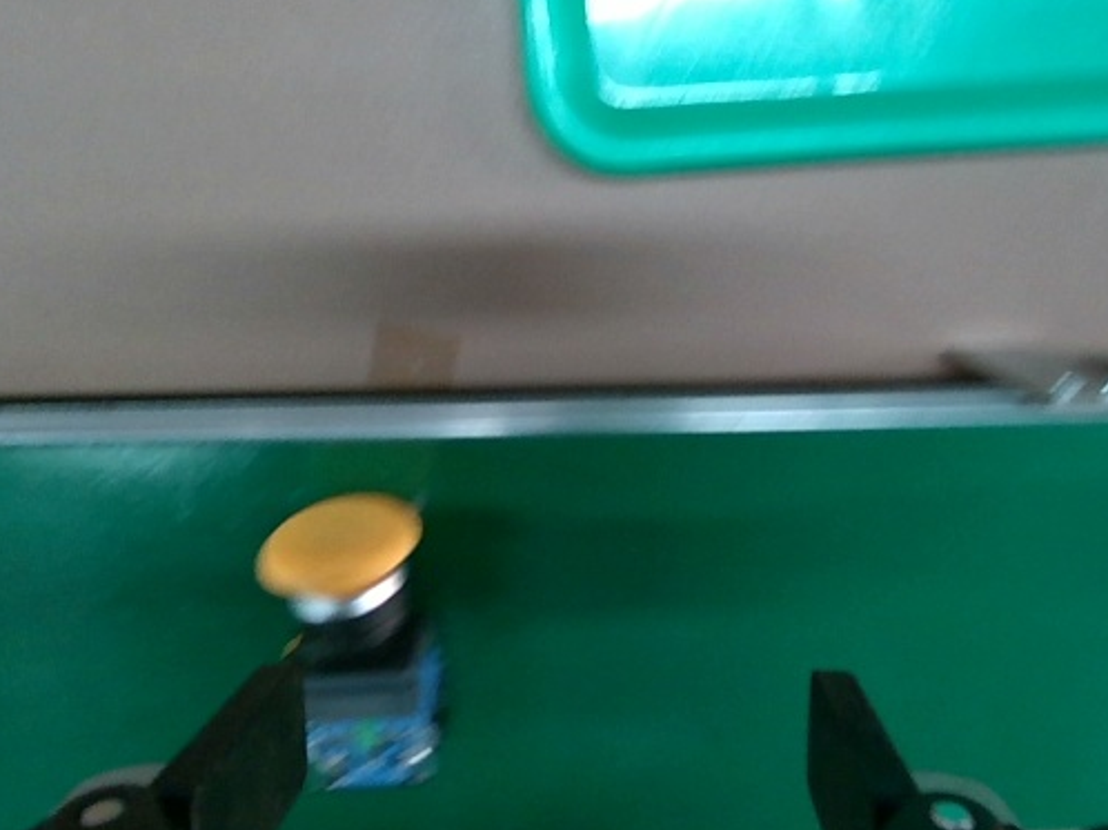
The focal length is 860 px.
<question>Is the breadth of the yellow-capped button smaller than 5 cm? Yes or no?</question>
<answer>yes</answer>
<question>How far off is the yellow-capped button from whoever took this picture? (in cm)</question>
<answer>approximately 22.6 cm</answer>
